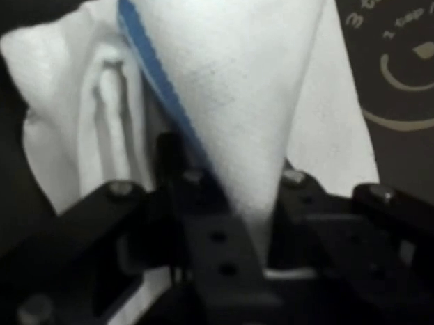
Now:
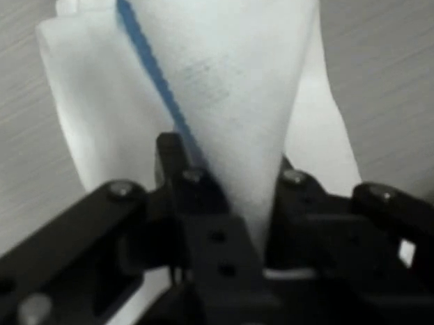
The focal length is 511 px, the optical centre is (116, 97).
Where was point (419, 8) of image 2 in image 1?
out of view
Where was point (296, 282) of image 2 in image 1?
on the gripper
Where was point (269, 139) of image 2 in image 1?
moved
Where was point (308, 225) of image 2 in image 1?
on the gripper
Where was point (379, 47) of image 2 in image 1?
out of view
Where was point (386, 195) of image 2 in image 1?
on the gripper
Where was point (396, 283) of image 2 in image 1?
on the gripper
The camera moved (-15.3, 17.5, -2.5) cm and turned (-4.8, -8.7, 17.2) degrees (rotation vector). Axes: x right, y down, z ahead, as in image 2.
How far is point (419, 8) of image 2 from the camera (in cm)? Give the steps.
In image 1: out of view, so can't triangulate
Estimated depth ≈ 27.6 cm
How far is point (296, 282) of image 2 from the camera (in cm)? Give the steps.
In image 1: it moves with the camera, so can't triangulate
Estimated depth ≈ 9.7 cm
